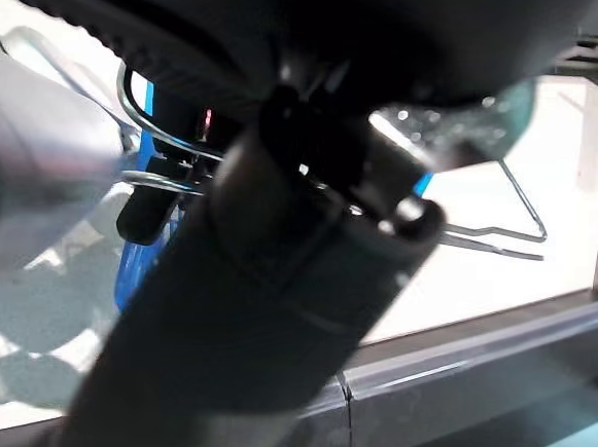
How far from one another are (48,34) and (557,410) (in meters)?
1.153

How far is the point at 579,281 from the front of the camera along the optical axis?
81.2 cm

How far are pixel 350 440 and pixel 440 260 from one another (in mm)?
397

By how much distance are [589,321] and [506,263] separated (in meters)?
0.190

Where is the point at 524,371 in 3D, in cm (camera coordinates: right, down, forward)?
(44.3, 29.2, 59.8)

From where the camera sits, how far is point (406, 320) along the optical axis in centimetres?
67.1

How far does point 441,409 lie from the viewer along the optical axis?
0.552 meters

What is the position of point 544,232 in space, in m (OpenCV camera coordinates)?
(0.592, 0.023, 0.750)

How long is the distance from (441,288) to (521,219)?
0.255m

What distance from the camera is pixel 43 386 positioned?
0.486 meters

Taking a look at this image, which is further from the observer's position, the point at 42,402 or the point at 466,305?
the point at 466,305

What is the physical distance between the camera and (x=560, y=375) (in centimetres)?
63.1

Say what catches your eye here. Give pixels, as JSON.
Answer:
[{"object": "wire handle", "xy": [153, 175]}]

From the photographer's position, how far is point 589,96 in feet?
2.392

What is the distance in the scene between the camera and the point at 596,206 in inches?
31.00

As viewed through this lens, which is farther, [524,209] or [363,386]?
[524,209]

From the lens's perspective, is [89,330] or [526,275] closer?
[89,330]

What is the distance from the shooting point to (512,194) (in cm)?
70.5
